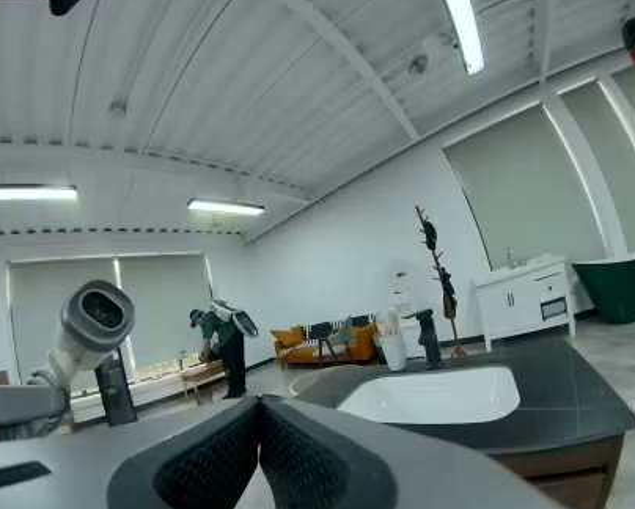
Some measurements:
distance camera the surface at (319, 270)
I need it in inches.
160.7in.
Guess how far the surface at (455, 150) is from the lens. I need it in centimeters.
299.6cm.
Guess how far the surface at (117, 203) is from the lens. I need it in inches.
93.1in.
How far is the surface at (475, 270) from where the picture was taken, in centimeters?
282.4cm.
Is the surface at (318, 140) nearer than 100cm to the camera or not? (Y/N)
N.
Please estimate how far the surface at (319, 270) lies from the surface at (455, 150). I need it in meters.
2.710m.
